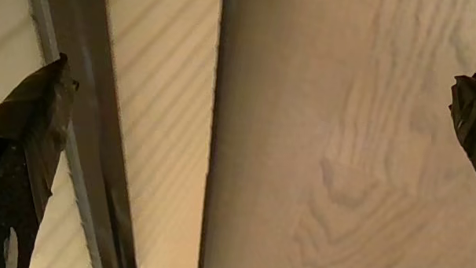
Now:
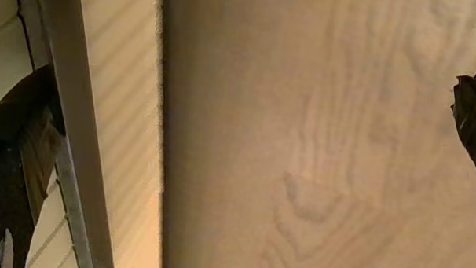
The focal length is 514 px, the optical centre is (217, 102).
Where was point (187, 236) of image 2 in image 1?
[220, 217]
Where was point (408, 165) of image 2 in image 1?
[447, 153]
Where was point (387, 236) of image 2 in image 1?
[421, 223]
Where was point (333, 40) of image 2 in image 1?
[380, 30]
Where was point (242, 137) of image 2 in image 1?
[282, 123]
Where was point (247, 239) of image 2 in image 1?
[279, 222]
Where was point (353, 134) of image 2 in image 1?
[393, 122]
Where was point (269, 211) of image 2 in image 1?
[304, 195]
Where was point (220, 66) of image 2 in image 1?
[265, 53]
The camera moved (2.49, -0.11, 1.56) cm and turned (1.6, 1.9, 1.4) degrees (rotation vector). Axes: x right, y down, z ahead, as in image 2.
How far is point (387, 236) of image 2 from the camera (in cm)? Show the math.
Same point in image 1: (421, 223)
Lens distortion: small
Without the rotation = (421, 223) rotated by (-1.6, -1.9, -1.4) degrees = (406, 232)
Shift in x = 406 - 387 = 19 px
Pixels from centre = 406 - 217 = 189 px
Depth = (focal length × move right - pixels from centre × move ahead) / shift = (514 × 2.49 - 189 × 1.56) / 19 = (1279.86 - 294.84) / 19 = 985.02 / 19 = 51.8 cm
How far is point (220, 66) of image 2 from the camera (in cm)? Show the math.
Same point in image 1: (265, 53)
Lens distortion: small
Without the rotation = (265, 53) rotated by (-1.6, -1.9, -1.4) degrees = (247, 67)
Shift in x = 247 - 220 = 27 px
Pixels from centre = 247 - 217 = 30 px
Depth = (focal length × move right - pixels from centre × move ahead) / shift = (514 × 2.49 - 30 × 1.56) / 27 = (1279.86 - 46.8) / 27 = 1233.06 / 27 = 45.7 cm
